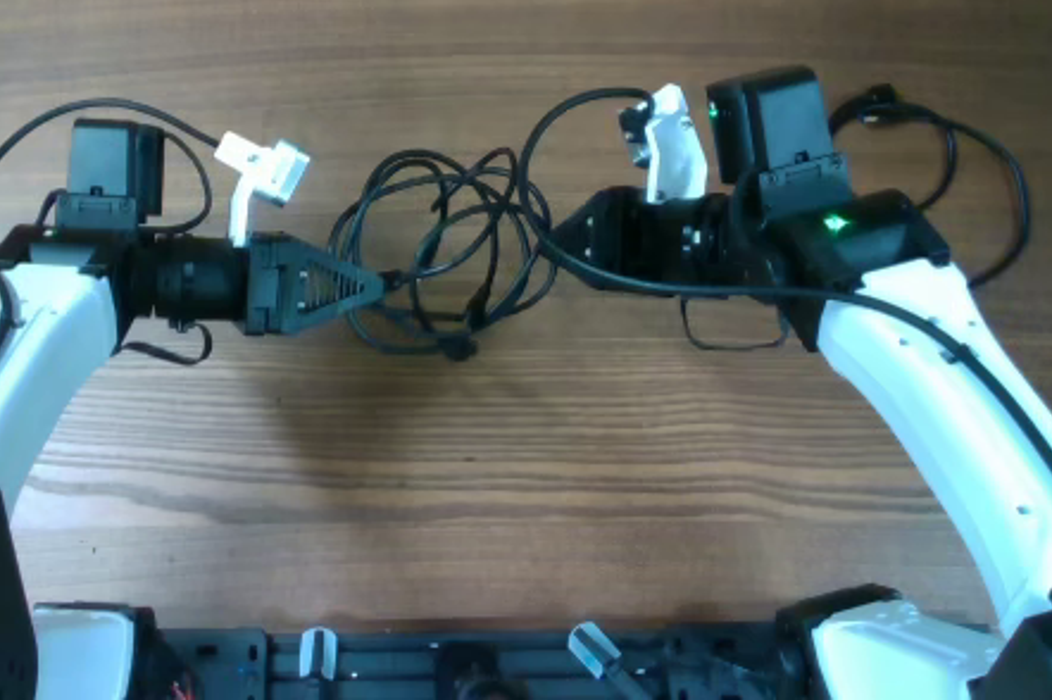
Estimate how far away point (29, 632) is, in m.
0.475
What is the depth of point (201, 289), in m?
0.703
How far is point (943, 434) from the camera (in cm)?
47.9
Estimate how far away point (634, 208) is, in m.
0.690
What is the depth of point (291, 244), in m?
0.719
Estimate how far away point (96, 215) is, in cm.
67.3
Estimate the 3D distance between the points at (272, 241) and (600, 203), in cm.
21.7
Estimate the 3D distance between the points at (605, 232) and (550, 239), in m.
0.068
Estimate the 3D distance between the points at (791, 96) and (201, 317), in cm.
38.9
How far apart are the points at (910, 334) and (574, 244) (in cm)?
31.2
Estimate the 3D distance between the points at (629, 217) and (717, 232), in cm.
5.7
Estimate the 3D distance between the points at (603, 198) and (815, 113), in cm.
15.7
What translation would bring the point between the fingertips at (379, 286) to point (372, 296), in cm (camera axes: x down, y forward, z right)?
0.7, -0.6, -0.5
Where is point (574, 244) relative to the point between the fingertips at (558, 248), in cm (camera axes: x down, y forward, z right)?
-0.4, 0.4, 1.3
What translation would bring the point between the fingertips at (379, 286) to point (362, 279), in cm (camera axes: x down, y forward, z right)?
-0.5, -1.0, -1.1
